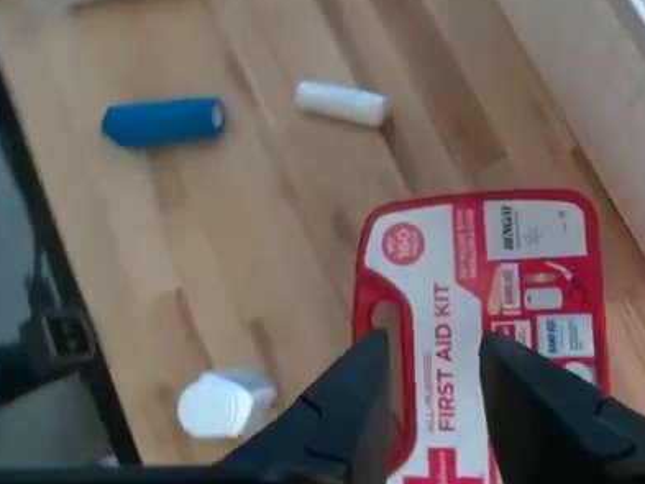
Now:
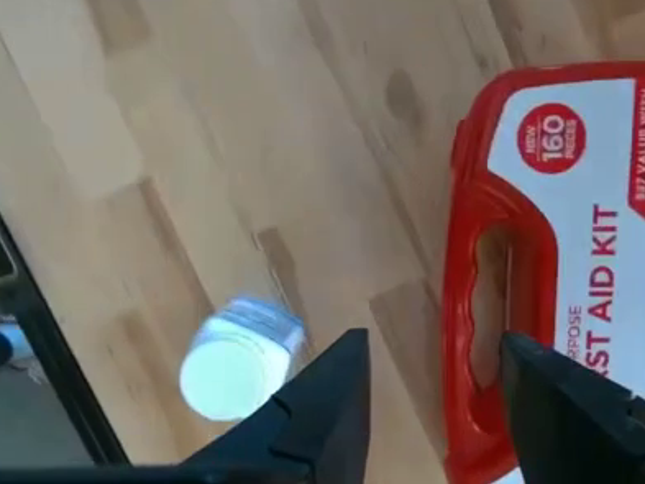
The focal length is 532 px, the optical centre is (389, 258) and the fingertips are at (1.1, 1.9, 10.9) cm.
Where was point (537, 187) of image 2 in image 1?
[396, 275]
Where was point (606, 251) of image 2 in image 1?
[444, 313]
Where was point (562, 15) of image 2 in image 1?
[445, 169]
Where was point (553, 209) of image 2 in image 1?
[408, 288]
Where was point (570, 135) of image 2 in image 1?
[414, 241]
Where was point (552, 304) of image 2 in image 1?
[411, 351]
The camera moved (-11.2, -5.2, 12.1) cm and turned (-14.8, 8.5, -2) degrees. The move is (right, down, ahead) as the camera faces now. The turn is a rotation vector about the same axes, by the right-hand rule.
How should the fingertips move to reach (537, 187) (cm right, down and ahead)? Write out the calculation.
Same point in image 1: (396, 275)
Lens distortion: small
Corrected for the turn = (396, 275) rotated by (14.8, -8.5, 2) degrees = (317, 134)
Disparity in x = 317 - 537 = -220 px
Pixels from centre = 317 - 389 = -72 px
Depth = (focal length * move right - pixels from centre * move ahead) / disparity = (532 * (-11.2) - (-72) * 12.1) / (-220) = (-5958.4 - (-871.2)) / (-220) = -5087.2 / (-220) = 23.1 cm
Right of the camera = (x - centre x) * depth / focal length = (537 - 389) * 23.1 / 532 = 6.4 cm
Down from the camera = (y - centre y) * depth / focal length = (187 - 258) * 23.1 / 532 = -3.1 cm
From the fingertips = (right, down, depth) - fingertips = (6.4, -3.1, 23.1) - (1.1, 1.9, 10.9) = (5.3, -5.0, 12.2) cm
Between the fingers? no
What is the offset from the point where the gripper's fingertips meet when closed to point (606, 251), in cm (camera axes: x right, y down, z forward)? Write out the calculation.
Same point in image 1: (444, 313)
Lens distortion: small
Corrected for the turn = (444, 313) rotated by (14.8, -8.5, 2) degrees = (365, 175)
Disparity in x = 365 - 606 = -241 px
Pixels from centre = 365 - 389 = -24 px
Depth = (focal length * move right - pixels from centre * move ahead) / disparity = (532 * (-11.2) - (-24) * 12.1) / (-241) = (-5958.4 - (-290.4)) / (-241) = -5668 / (-241) = 23.5 cm
Right of the camera = (x - centre x) * depth / focal length = (606 - 389) * 23.5 / 532 = 9.6 cm
Down from the camera = (y - centre y) * depth / focal length = (251 - 258) * 23.5 / 532 = -0.3 cm
From the fingertips = (right, down, depth) - fingertips = (9.6, -0.3, 23.5) - (1.1, 1.9, 10.9) = (8.5, -2.2, 12.6) cm
Between the fingers? no
